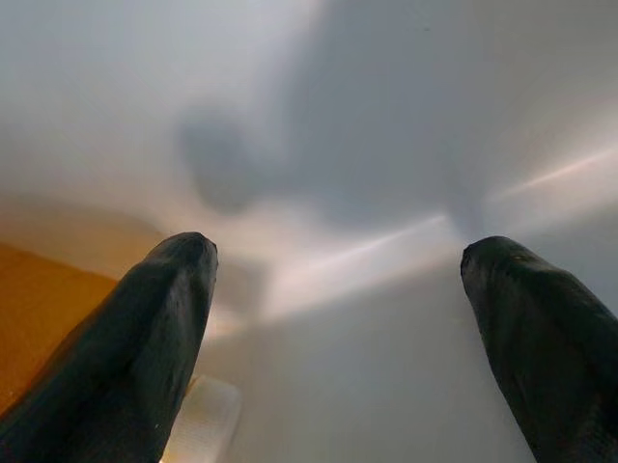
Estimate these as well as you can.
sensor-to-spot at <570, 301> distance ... 6.5 centimeters.
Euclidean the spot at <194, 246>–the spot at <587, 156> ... 10.1 centimeters.
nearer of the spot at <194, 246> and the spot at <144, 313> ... The spot at <144, 313>.
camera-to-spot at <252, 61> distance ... 9.2 centimeters.
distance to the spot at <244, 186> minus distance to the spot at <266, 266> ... -2.0 centimeters.
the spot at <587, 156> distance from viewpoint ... 10.0 centimeters.
